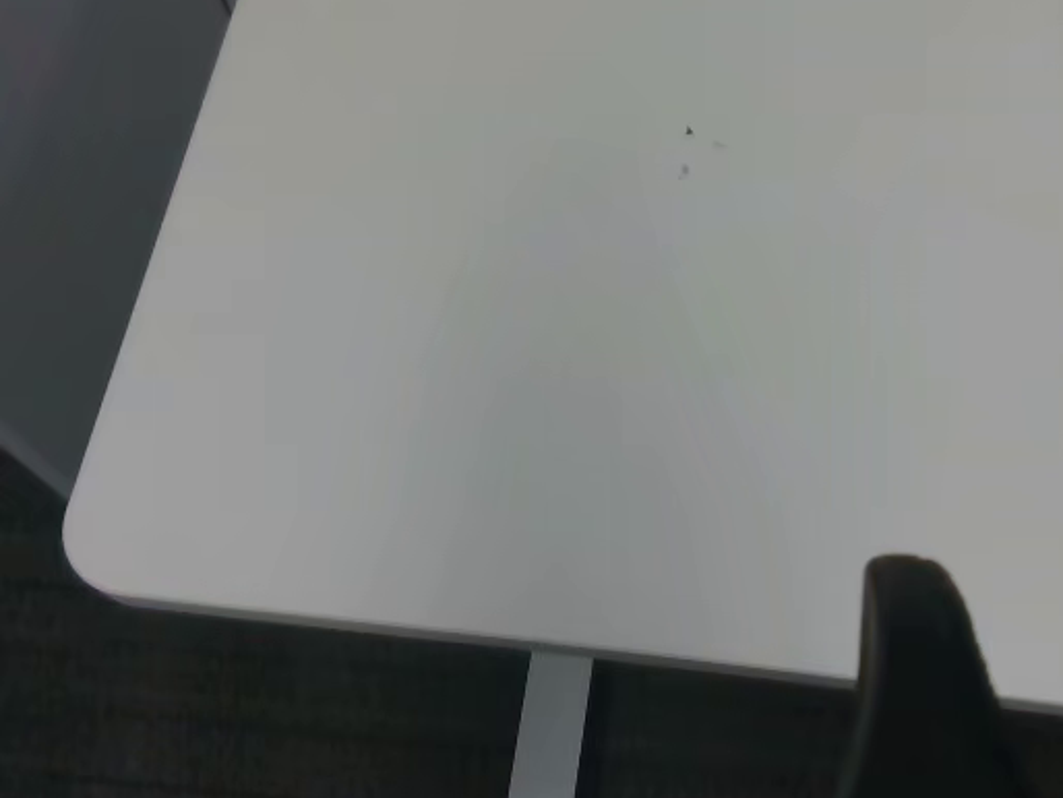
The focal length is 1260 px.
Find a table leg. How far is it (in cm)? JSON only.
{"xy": [544, 774], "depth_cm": 134.3}
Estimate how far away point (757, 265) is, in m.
0.545
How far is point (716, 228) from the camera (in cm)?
55.3
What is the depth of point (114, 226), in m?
1.054
